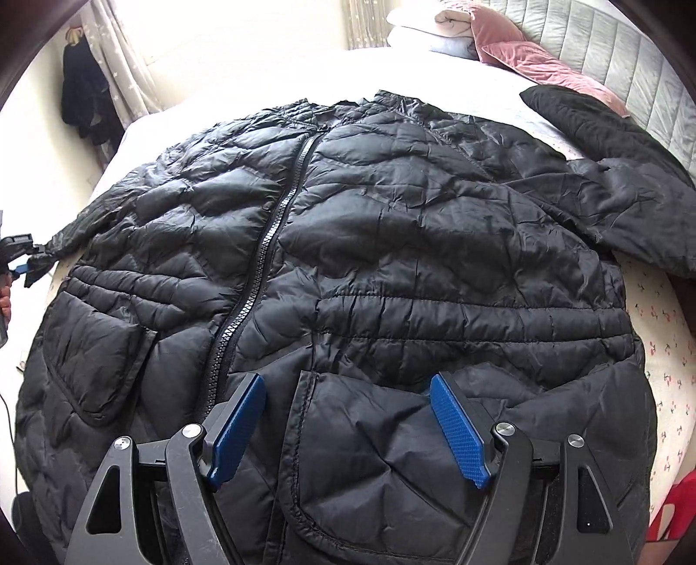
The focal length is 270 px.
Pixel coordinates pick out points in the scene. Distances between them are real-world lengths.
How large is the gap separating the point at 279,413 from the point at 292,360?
0.03m

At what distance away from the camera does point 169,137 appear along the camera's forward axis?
42.2 cm

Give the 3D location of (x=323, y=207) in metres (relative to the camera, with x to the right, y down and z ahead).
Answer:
(-0.018, -0.068, 0.179)

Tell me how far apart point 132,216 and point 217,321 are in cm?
19.3

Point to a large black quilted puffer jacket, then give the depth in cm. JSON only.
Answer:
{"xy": [370, 244], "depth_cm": 16.3}

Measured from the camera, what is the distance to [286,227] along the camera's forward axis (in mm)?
181

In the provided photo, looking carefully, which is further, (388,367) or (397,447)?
(388,367)

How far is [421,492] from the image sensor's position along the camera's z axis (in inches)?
3.46

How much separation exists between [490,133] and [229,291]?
327 millimetres

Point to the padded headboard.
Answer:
(609, 44)

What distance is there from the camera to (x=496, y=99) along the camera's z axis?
0.42 meters

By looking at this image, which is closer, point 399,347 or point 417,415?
point 417,415

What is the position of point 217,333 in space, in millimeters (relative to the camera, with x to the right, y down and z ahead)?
(-81, 18, 151)

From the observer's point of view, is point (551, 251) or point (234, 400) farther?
point (551, 251)

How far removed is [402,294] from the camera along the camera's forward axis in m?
0.15

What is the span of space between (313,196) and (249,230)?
0.179 feet

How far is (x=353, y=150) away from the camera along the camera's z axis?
21.7 cm

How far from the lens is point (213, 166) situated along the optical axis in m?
0.24

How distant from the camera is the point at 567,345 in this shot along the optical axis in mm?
123
